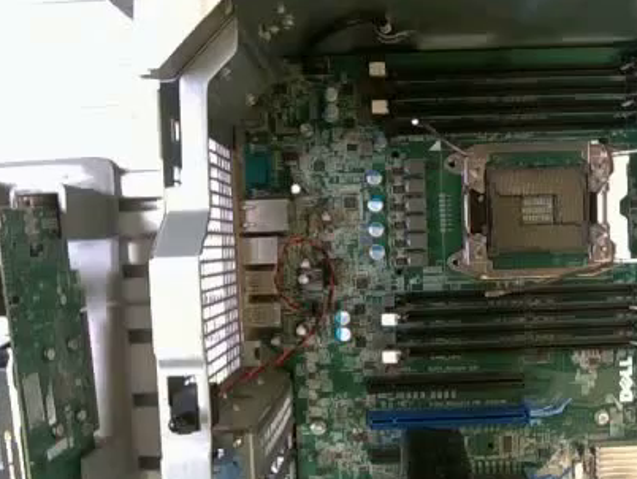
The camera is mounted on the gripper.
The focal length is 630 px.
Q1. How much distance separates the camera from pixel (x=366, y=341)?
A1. 358 mm

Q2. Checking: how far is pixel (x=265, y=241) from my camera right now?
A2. 338 mm

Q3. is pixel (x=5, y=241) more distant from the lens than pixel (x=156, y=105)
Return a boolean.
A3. true

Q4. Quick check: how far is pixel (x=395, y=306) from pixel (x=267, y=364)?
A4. 80 mm

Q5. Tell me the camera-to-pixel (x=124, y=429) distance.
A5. 392 mm

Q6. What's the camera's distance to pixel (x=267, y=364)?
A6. 357 mm

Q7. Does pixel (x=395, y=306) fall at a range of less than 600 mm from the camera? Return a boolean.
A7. true

